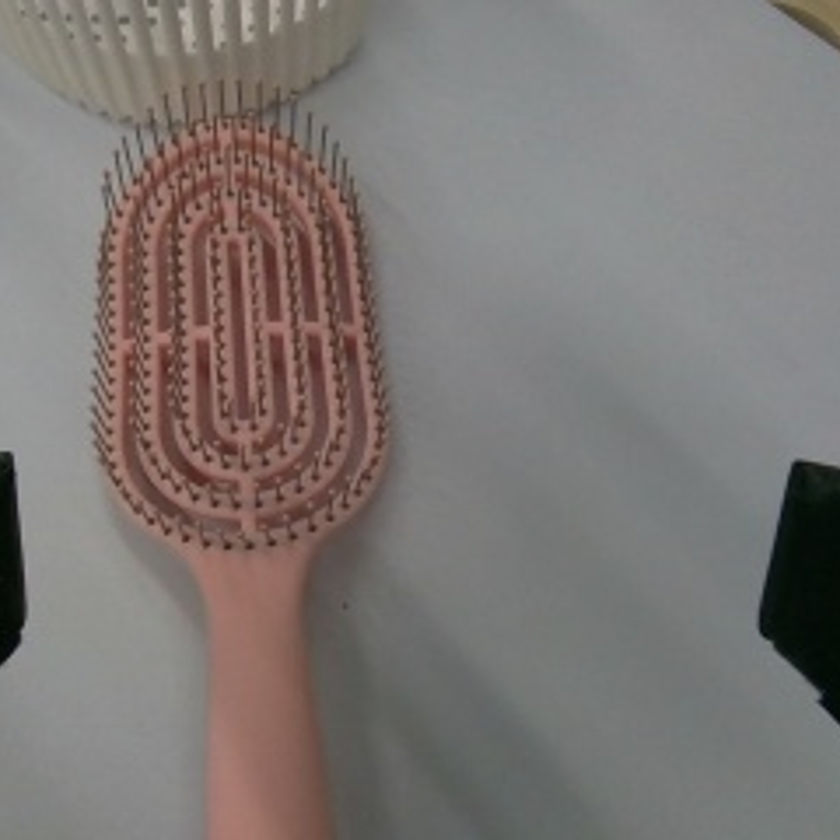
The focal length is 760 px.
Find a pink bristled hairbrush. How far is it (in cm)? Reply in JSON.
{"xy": [239, 397], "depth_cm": 18.8}
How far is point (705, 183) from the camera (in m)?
0.226
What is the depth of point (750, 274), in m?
0.214
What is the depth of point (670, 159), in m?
0.229
